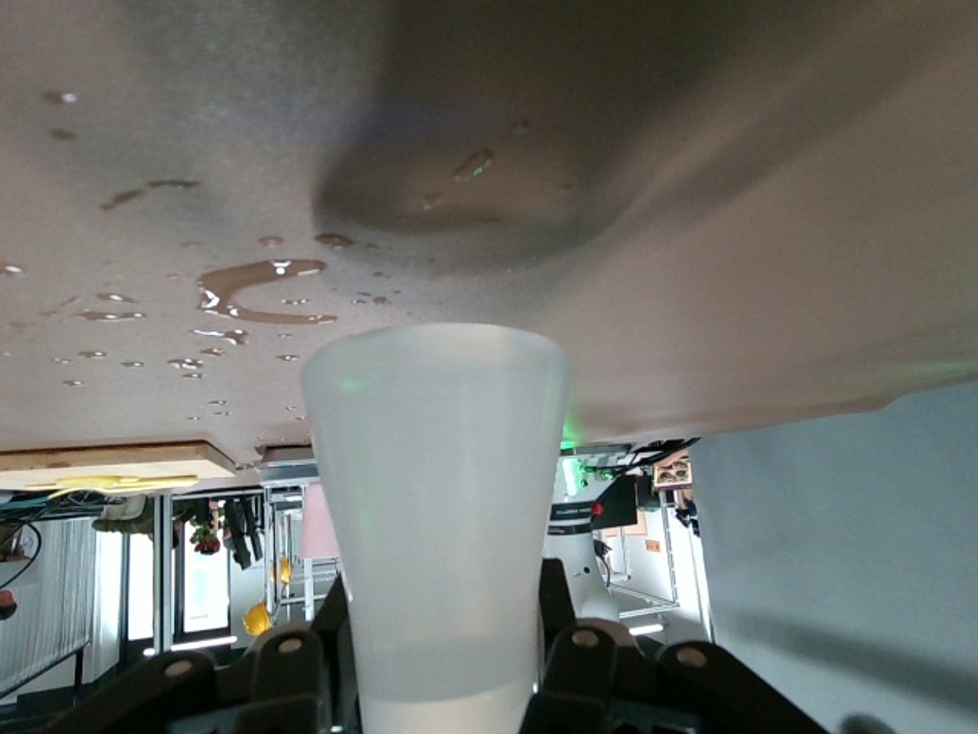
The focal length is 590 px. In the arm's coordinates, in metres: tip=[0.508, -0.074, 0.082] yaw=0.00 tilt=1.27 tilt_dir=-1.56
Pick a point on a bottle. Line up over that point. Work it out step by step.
Bottle: pixel (436, 490)
Where the gripper would land: (436, 284)
Error right in the picture ≈ 0.001 m
Error up in the picture ≈ 0.045 m (as if seen from straight overhead; perspective puts the point's pixel below the landing spot)
Picture right, in the arm's axes = (cos(yaw), sin(yaw)) = (cos(0.00), sin(0.00)) = (1.000, 0.000)
Picture up, in the arm's axes = (-sin(yaw), cos(yaw)) = (0.000, 1.000)
Move = error right × picture right + error up × picture up = 0.001 × (1.000, 0.000) + 0.045 × (0.000, 1.000) = (0.001, 0.045) m
New position = tip + move = (0.508, -0.074) + (0.001, 0.045) = (0.509, -0.029) m
Length of the move = √(0.001² + 0.045²) = 0.045 m
Lined up before the move (within 0.02 m)? 0.045 ≥ 0.02, so no
